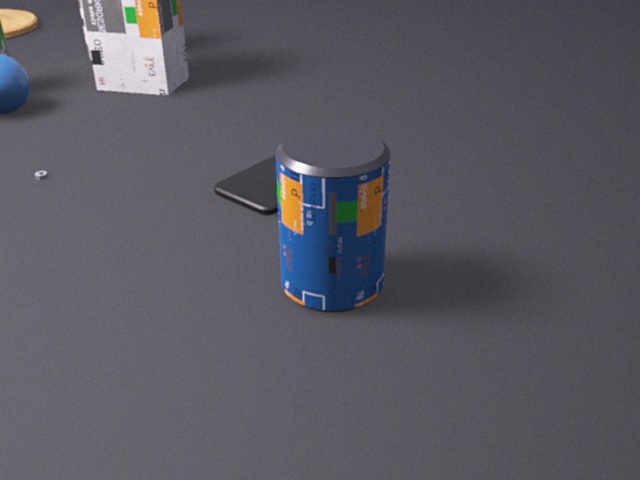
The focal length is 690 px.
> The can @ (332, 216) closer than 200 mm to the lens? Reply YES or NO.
NO
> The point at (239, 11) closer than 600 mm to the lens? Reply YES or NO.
NO
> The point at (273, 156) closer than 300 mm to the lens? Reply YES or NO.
NO
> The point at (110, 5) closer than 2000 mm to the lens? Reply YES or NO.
YES
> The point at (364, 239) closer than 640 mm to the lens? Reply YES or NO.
YES
